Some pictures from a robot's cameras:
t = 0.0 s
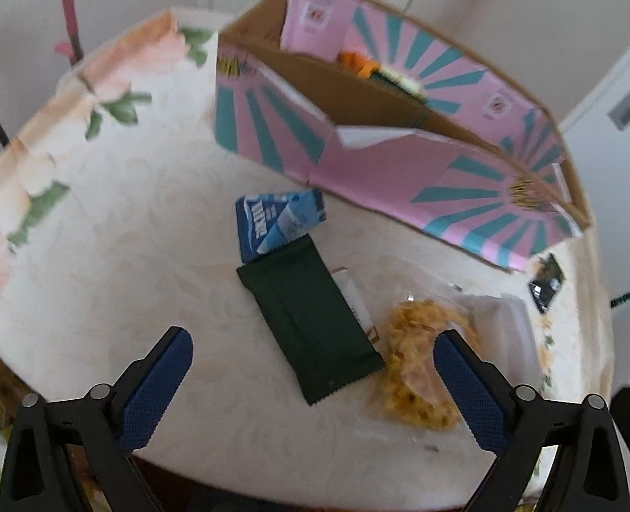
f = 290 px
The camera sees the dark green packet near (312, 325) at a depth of 167 mm.
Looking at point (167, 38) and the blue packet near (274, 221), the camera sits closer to the blue packet near (274, 221).
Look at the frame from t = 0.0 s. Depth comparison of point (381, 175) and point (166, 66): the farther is point (166, 66).
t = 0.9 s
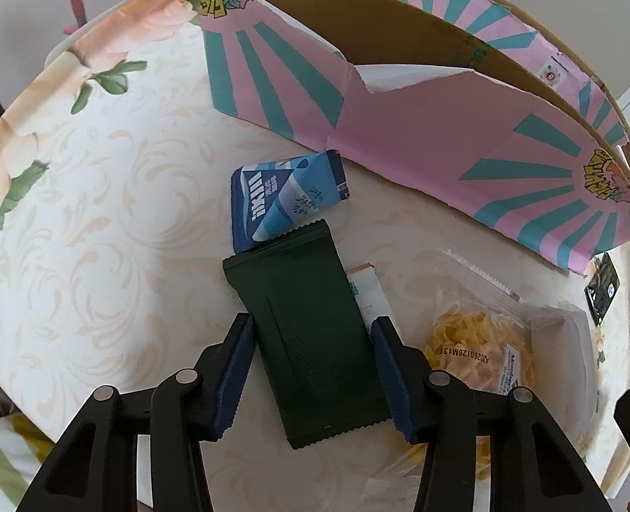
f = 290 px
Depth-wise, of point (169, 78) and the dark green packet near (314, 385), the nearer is the dark green packet near (314, 385).
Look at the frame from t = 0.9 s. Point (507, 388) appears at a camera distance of 105 mm.
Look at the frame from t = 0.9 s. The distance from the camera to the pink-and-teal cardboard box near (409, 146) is 140 mm.
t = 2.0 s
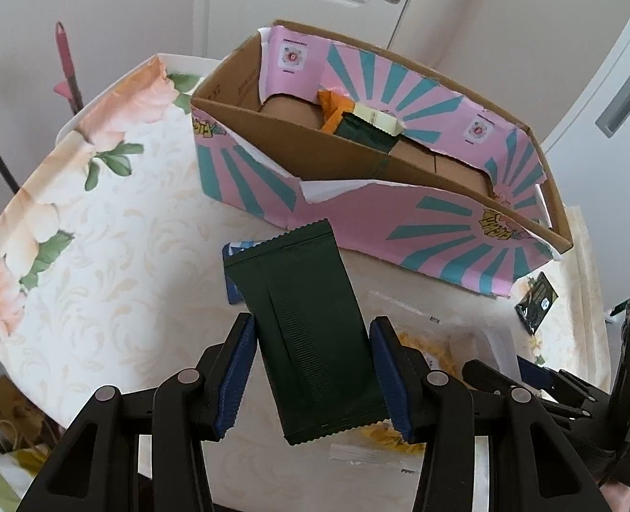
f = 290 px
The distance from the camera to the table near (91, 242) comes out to 193 mm.
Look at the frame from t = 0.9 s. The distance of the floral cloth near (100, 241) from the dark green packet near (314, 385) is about 129 mm.
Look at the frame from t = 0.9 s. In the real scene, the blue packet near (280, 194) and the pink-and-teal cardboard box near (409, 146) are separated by 73 mm, point to point.
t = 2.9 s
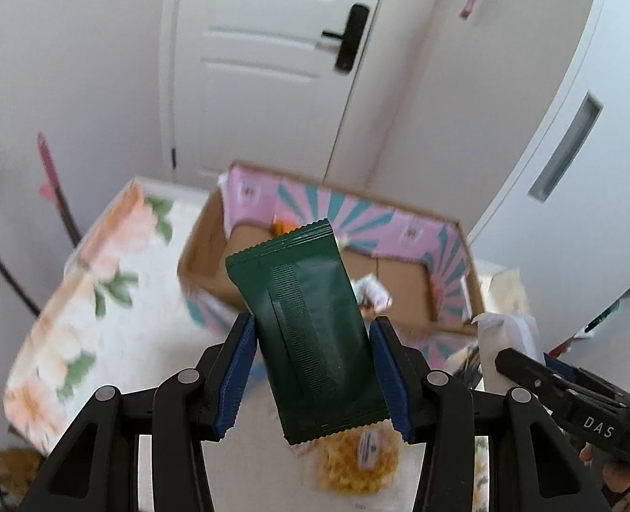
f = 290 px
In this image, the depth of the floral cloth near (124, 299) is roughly 301 mm.
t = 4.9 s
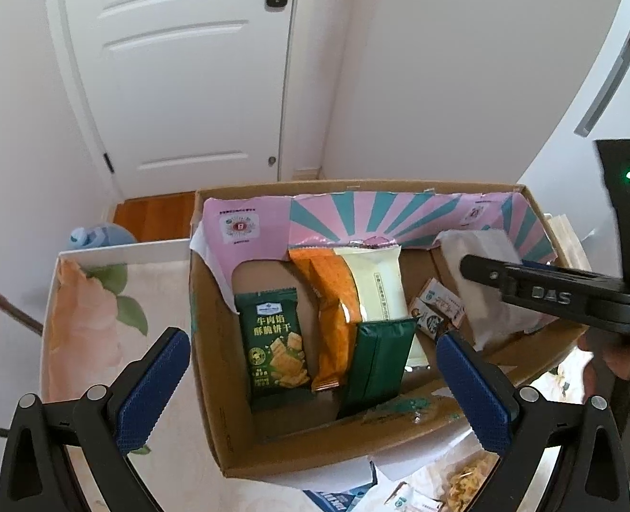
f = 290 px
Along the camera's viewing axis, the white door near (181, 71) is 751 mm out.
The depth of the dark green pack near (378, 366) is 197 mm.
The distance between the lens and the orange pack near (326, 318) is 221 mm.
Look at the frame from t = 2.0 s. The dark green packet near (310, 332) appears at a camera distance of 116 mm.
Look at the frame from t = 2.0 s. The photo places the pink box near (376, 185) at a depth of 166 mm.
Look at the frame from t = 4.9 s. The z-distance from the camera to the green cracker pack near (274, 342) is 226 mm.
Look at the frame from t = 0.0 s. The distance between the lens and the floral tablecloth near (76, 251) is 151 mm.
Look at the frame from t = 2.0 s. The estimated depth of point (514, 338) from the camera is 239 mm.
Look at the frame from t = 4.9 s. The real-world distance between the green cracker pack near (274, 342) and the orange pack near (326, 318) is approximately 47 mm.
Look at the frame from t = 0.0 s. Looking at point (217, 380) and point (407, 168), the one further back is point (407, 168).
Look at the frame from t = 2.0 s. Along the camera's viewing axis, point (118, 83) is 241 mm out.
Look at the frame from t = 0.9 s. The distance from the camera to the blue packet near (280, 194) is 123 mm.
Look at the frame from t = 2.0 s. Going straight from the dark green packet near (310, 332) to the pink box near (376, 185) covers 96 mm.
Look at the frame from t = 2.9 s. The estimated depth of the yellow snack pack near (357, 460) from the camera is 223 mm.
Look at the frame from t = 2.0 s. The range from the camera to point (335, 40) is 237 mm.
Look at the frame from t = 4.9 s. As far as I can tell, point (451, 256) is 209 mm from the camera.
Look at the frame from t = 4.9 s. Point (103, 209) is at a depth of 1035 mm.
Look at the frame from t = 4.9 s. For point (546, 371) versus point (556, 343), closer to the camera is point (546, 371).
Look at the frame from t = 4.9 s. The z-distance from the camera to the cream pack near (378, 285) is 222 mm.
